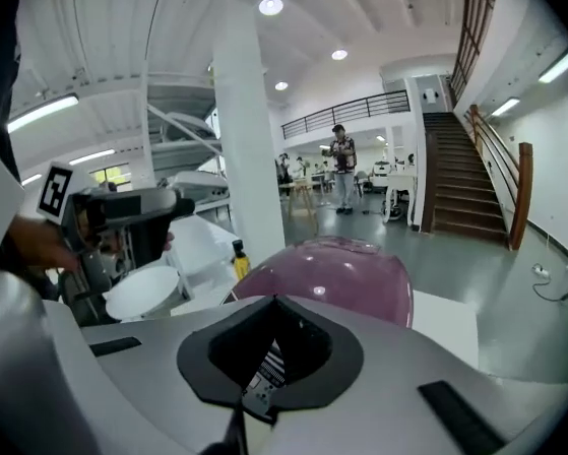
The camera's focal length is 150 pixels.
Q: Between pixel (176, 135) and pixel (417, 185), which is nearer the lens?
A: Pixel (176, 135).
Q: What depth does the camera see pixel (235, 114) at, in millimeters?
A: 715 millimetres.
Q: Verify: pixel (355, 101) has smaller depth from the camera than pixel (272, 213). (yes/no)
A: No.
